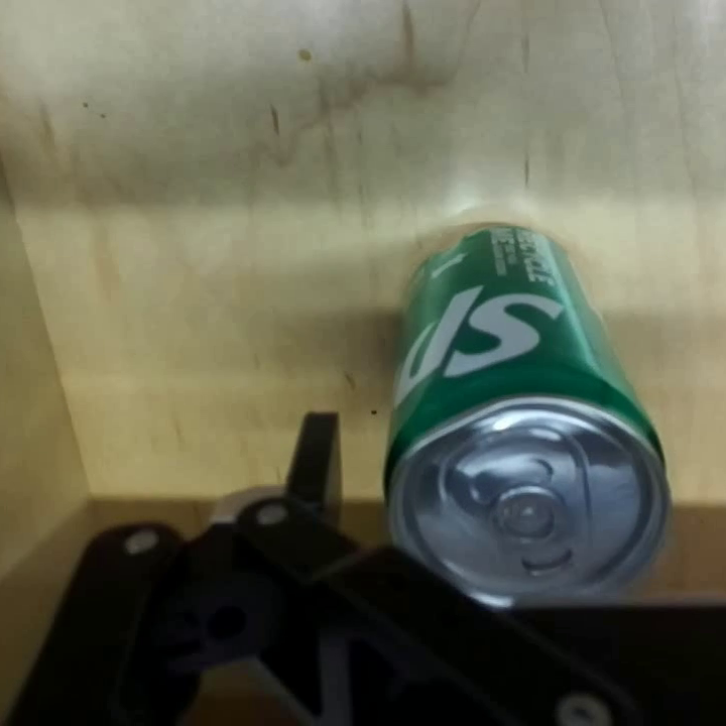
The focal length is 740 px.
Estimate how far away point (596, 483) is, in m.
0.142
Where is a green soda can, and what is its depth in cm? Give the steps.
Position in the image: (515, 368)
Endpoints: (390, 428), (637, 397)
Size in pixels = √((637 - 390)² + (428 - 397)²) = 249 px
Physical size ≈ 5.0 cm
Distance from the camera = focal length · physical size / size in pixels = 740 · 5.0 / 249 = 14.9 cm
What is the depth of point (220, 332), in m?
0.244
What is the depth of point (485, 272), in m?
0.185
